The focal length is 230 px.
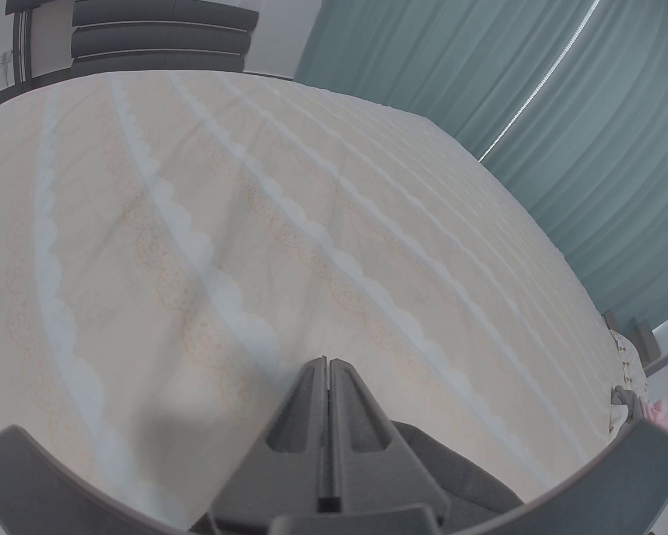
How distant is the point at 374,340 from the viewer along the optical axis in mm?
129

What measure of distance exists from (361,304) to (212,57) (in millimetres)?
1862

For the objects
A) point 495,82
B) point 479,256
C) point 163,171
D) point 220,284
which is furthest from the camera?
point 495,82

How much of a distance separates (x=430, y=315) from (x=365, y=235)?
79mm

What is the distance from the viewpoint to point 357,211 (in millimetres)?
194

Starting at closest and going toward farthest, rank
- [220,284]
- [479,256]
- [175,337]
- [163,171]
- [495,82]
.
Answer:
1. [175,337]
2. [220,284]
3. [163,171]
4. [479,256]
5. [495,82]

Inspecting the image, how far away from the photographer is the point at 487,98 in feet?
2.944

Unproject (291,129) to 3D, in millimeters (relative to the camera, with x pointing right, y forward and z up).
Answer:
(-50, 236, 162)

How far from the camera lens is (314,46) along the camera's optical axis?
1.369m

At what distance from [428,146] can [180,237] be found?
0.577 meters

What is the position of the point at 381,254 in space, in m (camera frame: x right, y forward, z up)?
(0.037, 0.175, 0.010)

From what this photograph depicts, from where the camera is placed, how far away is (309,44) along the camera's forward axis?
4.582 feet

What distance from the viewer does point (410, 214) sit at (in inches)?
9.22

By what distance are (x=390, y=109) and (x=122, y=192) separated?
766mm

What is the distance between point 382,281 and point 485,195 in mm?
501

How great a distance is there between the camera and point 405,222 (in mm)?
217

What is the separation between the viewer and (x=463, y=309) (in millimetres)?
183

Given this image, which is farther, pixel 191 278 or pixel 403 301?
pixel 403 301

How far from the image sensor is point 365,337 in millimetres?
128

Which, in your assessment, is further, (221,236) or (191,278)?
(221,236)

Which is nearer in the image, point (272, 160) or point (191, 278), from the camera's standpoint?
point (191, 278)

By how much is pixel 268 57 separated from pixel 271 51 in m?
0.051

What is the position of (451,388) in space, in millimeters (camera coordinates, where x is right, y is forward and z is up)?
(78, 133, -81)
